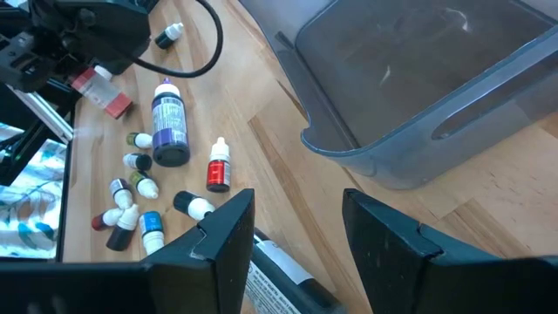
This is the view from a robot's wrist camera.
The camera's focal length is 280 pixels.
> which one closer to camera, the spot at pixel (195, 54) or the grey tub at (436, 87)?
The grey tub at (436, 87).
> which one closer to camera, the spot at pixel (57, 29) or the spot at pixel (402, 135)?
The spot at pixel (402, 135).
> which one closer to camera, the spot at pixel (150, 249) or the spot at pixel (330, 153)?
The spot at pixel (330, 153).
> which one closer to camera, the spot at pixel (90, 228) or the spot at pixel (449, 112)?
The spot at pixel (449, 112).
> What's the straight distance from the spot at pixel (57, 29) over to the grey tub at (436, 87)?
274 millimetres.
